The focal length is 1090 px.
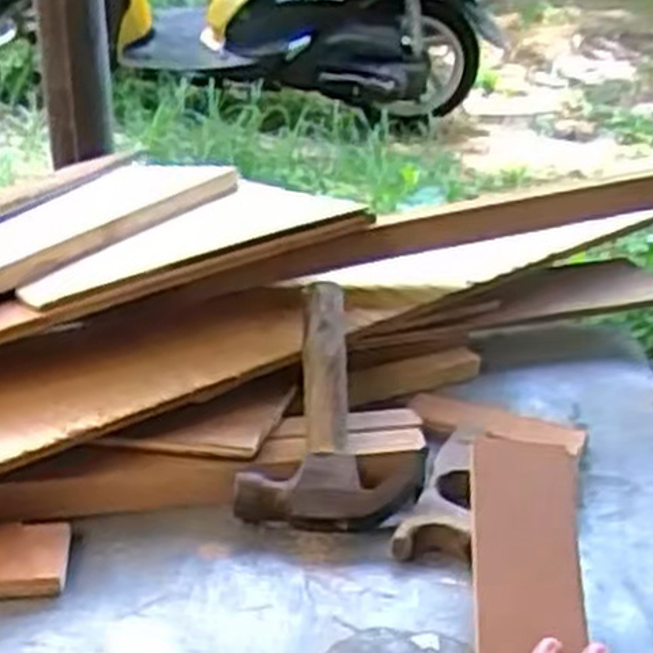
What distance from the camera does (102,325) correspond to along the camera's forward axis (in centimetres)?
79.6

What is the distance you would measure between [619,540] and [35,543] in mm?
370

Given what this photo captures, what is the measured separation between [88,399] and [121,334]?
0.107 metres

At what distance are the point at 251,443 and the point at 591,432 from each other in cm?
26.5

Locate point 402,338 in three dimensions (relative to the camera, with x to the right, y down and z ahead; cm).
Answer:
(6.1, 1.0, 87.1)

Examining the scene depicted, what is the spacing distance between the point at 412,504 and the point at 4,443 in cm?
26.0

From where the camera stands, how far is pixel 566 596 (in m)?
0.588

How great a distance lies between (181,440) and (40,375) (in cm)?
10.1

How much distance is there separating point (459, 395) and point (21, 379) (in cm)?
34.3

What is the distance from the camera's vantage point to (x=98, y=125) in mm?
1394

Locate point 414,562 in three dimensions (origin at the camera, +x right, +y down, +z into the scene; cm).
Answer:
(5.5, 14.7, 66.7)

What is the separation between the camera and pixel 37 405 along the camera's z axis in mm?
682

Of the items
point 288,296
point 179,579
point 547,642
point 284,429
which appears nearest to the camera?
point 547,642

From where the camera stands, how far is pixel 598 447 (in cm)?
79.6

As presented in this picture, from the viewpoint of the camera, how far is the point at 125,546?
2.220 feet

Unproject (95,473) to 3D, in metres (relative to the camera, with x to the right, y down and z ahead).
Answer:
(-0.149, 0.095, 0.697)

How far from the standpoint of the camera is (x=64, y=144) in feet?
4.780

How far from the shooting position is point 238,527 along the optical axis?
70.0 centimetres

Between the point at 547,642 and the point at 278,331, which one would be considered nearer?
the point at 547,642

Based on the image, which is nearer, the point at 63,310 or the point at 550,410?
the point at 63,310

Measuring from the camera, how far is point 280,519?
0.689 meters

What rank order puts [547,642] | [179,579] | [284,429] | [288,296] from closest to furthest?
[547,642] < [179,579] < [284,429] < [288,296]

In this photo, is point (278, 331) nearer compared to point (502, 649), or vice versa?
point (502, 649)
